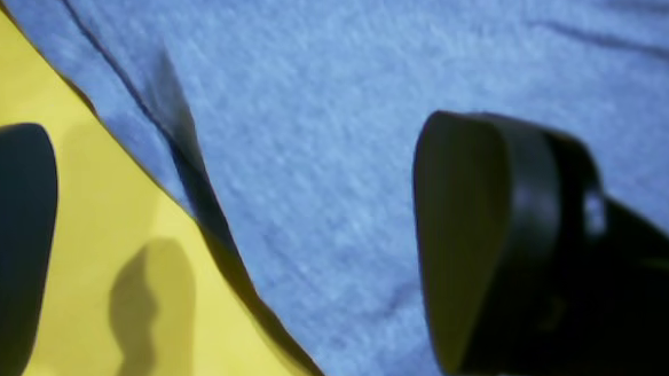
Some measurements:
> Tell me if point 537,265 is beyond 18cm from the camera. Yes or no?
No
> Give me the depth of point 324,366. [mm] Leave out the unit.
212
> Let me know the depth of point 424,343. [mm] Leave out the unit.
230
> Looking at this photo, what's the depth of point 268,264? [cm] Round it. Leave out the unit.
20
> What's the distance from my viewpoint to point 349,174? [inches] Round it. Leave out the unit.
9
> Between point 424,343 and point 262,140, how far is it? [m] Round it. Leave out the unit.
0.09
